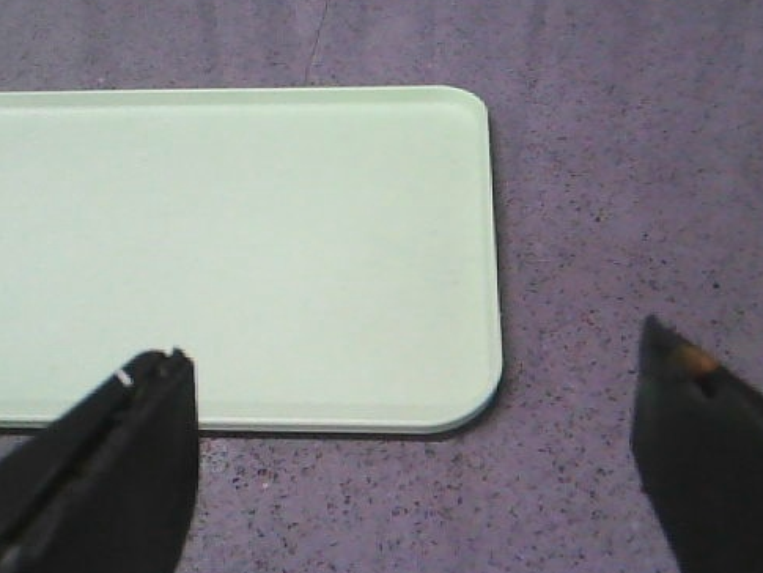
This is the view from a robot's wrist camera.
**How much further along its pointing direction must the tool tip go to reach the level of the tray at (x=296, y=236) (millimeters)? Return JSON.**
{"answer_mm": 290}

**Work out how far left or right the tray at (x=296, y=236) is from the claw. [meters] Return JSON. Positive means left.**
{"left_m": 0.059}

